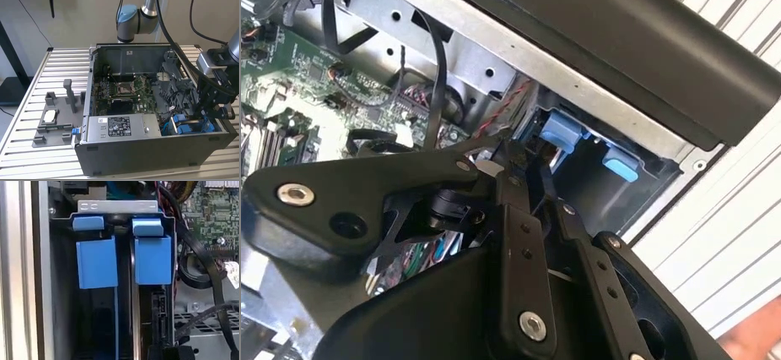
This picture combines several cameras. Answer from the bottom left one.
Which is farther away in this picture, the white-tagged lead at 233,276 or the disk at 153,309? Answer in a sentence.
Checking the white-tagged lead at 233,276 against the disk at 153,309, the farther from the camera turns out to be the white-tagged lead.
Which is farther away in this picture, the point at 29,347 or the point at 88,236? Answer in a sentence.
Checking the point at 29,347 against the point at 88,236, the farther from the camera turns out to be the point at 29,347.
Which is farther away in this picture, the point at 200,333 or the point at 230,247? Answer in a sentence.
Checking the point at 200,333 against the point at 230,247, the farther from the camera turns out to be the point at 230,247.
Which is farther away in this picture, the point at 39,185 or the point at 8,197? Answer in a sentence.
Checking the point at 39,185 against the point at 8,197, the farther from the camera turns out to be the point at 8,197.
What's the distance to the point at 124,206 from the camera position? Tell me briefly.
The scene depth at the point at 124,206 is 16.1 cm.
how far between the disk at 153,309 and the white-tagged lead at 233,276
Answer in a sentence.
The disk at 153,309 and the white-tagged lead at 233,276 sit about 7.8 cm from each other.
